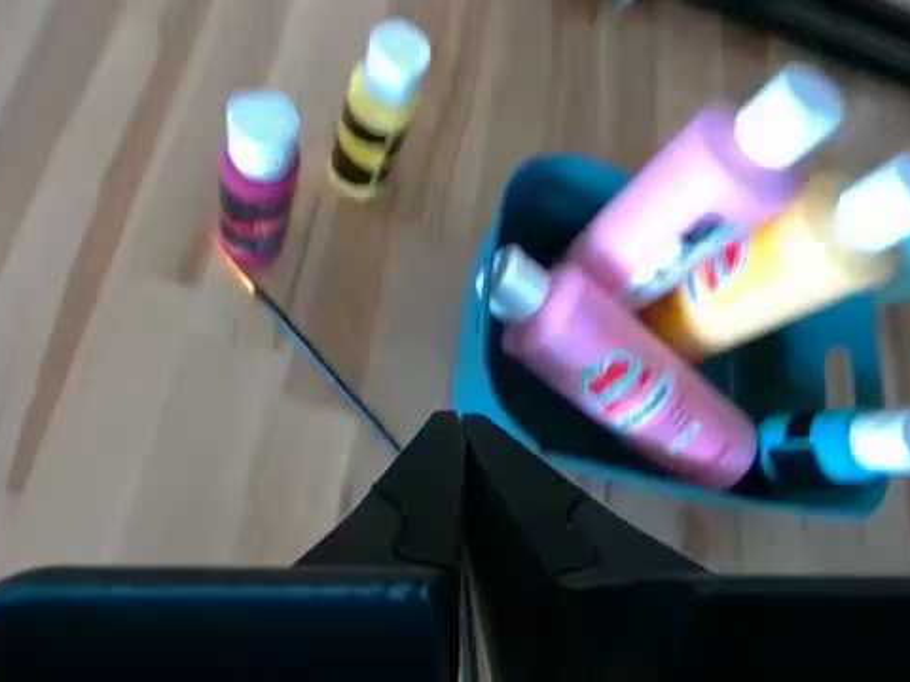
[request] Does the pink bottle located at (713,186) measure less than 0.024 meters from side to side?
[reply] no
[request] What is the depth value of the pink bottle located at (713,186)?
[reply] around 0.232 meters
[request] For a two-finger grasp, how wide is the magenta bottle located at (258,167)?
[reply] around 0.031 meters
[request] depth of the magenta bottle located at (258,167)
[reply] around 0.240 meters
